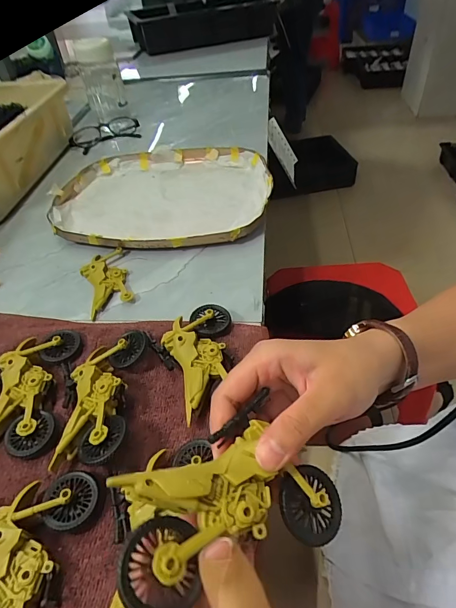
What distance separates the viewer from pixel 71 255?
0.465 meters

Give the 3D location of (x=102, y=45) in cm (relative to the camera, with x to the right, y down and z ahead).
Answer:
(-20.1, -41.4, 60.1)

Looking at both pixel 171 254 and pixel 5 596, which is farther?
pixel 171 254

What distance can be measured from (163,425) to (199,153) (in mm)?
452

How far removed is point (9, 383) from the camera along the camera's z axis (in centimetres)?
31.0

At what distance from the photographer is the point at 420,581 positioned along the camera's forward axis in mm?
298

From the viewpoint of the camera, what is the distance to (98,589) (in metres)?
0.223

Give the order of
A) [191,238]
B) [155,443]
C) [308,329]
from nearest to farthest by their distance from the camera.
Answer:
[155,443]
[191,238]
[308,329]

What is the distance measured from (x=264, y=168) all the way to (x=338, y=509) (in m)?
0.455

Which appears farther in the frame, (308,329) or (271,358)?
(308,329)

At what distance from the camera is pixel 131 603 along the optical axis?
0.151 metres

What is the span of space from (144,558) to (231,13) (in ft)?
4.074

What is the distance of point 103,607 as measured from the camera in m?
0.217

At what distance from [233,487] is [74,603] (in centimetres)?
13.0

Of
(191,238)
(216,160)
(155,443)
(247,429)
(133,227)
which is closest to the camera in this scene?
(247,429)

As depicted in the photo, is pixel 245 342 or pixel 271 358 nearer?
pixel 271 358

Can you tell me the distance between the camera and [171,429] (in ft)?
0.955

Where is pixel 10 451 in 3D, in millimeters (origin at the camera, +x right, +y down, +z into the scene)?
(-161, 109, 278)

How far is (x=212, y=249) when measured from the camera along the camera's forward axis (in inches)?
17.95

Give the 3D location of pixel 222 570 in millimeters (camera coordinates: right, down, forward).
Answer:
(-2, 93, 132)

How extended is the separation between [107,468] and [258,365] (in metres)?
0.138

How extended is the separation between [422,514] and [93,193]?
21.82 inches

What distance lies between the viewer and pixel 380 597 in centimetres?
33.1
